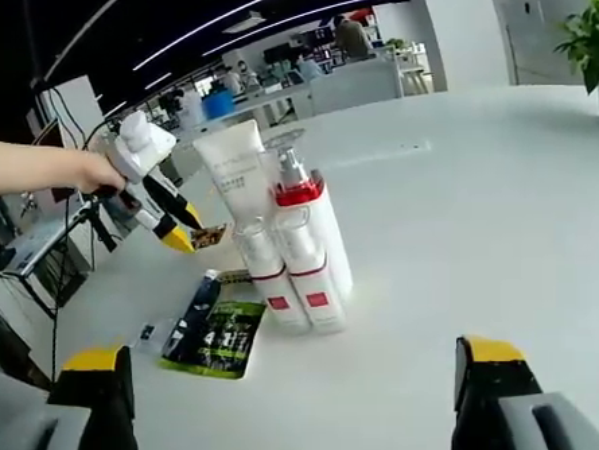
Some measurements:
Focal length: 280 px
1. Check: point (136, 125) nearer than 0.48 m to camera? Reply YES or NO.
YES
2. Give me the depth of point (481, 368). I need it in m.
That's 0.068 m.
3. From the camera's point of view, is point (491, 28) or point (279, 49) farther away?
That's point (279, 49).
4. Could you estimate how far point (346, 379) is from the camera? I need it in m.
0.200 m, roughly.
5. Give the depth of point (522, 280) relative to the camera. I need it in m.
That's 0.204 m.
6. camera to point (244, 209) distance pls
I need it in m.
It's roughly 0.243 m from the lens.
